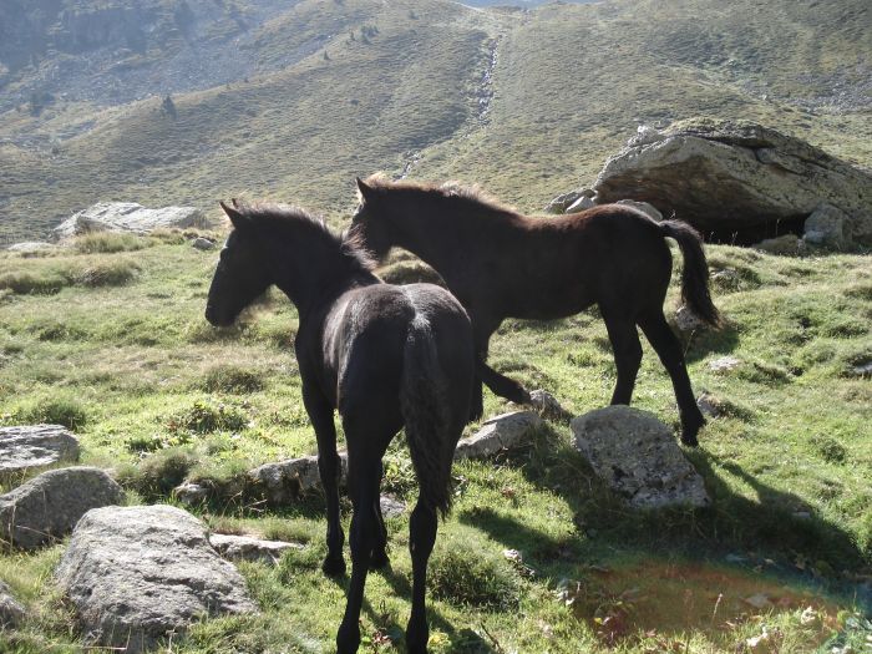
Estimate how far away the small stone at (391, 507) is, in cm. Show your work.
Endpoints: (380, 506), (406, 506)
Real size ≈ 25.8 cm
Size in pixels = 406 - 380 = 26 px
Focal length ≈ 700 px
Distance from the camera = focal length × real size / size in pixels = 700 × 25.8 / 26 = 694.6 cm
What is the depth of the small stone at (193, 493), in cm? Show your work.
Endpoints: (174, 493), (209, 493)
Real size ≈ 34.6 cm
Size in pixels = 209 - 174 = 35 px
Distance from the camera = focal length × real size / size in pixels = 700 × 34.6 / 35 = 692.0 cm
